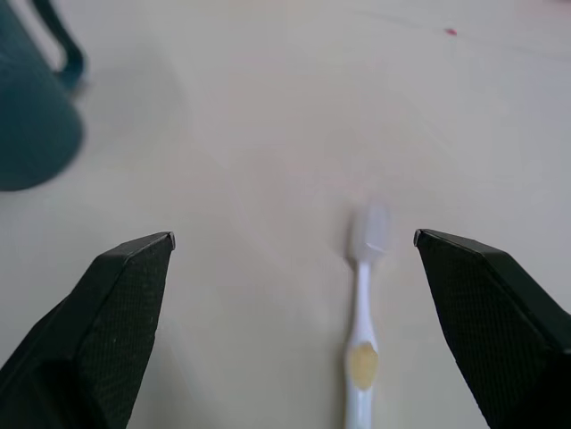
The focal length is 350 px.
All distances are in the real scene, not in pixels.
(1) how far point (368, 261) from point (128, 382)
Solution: It comes to 13.8 cm.
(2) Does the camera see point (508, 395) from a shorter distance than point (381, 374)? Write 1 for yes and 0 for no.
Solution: 1
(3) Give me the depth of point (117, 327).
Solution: It's 6.6 cm away.
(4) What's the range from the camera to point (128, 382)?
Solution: About 6.9 cm.
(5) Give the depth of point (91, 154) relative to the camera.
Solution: Roughly 21.2 cm from the viewpoint.
